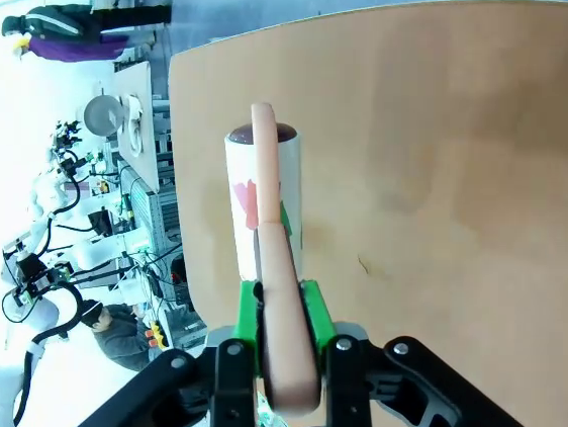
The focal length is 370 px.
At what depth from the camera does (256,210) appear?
0.191 metres

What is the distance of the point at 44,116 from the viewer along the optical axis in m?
4.025

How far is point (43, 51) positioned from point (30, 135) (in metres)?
1.248

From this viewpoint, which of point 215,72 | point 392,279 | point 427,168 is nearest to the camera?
point 427,168

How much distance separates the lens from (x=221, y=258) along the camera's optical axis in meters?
0.631

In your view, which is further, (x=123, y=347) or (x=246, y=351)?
(x=123, y=347)

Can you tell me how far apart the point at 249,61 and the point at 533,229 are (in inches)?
14.51

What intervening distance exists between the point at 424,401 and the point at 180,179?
2.345ft

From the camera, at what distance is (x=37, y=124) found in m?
3.994

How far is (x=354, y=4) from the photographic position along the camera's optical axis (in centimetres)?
130.4

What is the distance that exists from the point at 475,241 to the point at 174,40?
12.184 ft

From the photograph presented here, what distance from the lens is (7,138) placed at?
376.3 centimetres

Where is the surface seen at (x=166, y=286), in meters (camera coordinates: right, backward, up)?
(-0.610, -1.817, -0.378)

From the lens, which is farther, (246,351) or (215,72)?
(215,72)

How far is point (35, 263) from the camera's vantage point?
658 millimetres

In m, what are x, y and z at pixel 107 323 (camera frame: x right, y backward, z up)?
(-1.438, -2.674, -0.888)

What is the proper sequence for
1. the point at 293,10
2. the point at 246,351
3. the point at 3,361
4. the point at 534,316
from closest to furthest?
the point at 246,351, the point at 534,316, the point at 3,361, the point at 293,10

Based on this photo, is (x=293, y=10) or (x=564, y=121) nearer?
(x=564, y=121)

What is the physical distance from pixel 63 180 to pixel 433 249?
1.782m

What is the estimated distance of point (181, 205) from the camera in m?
0.775

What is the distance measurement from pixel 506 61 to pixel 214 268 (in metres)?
0.595

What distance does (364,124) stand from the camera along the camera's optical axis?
29.4 centimetres

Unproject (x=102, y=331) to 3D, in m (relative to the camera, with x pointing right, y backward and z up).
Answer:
(-1.478, -2.642, -0.953)
